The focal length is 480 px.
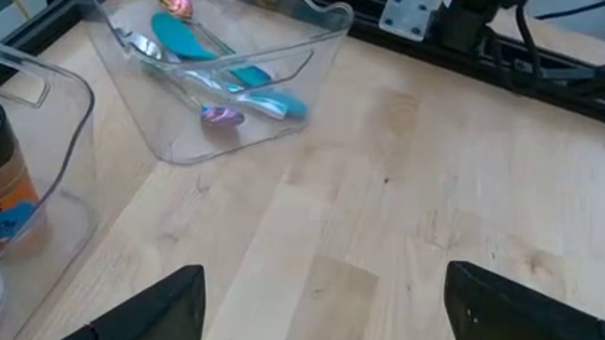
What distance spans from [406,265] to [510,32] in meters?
0.362

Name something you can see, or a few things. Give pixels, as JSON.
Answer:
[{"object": "clear bin", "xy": [56, 147]}]

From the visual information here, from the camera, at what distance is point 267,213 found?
35.8cm

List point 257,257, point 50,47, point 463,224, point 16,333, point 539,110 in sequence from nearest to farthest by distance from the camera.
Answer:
point 16,333
point 257,257
point 463,224
point 50,47
point 539,110

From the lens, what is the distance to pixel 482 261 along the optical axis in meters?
0.364

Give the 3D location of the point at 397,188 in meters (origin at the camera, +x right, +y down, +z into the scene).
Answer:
(0.078, 0.016, 0.399)

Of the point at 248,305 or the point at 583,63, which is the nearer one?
the point at 248,305

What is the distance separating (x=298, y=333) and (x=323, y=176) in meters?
0.137

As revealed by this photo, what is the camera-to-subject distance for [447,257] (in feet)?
1.185

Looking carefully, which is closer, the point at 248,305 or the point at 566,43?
the point at 248,305

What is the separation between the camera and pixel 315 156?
40.6 cm

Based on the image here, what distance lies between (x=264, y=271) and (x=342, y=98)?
0.204 metres

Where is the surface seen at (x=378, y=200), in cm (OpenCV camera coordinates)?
(6.1, 2.5, 38.7)

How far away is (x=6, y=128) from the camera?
241 mm

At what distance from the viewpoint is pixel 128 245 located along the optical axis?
0.318 metres

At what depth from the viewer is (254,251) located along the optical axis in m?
0.334

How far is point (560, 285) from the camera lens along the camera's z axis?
363mm

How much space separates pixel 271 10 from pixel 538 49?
305 millimetres
